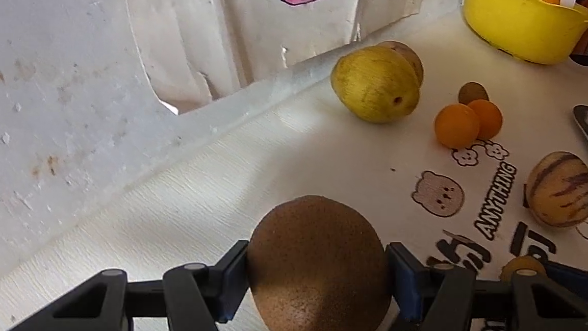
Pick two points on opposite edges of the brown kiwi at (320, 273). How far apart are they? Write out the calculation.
Real span ≈ 4.8 cm
Edge pixels: (248, 279), (389, 269)
Apparent span = √((389 − 248)² + (279 − 269)²) = 141 px
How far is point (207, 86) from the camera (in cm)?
17.3
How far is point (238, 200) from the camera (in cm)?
19.8
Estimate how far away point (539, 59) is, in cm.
42.4
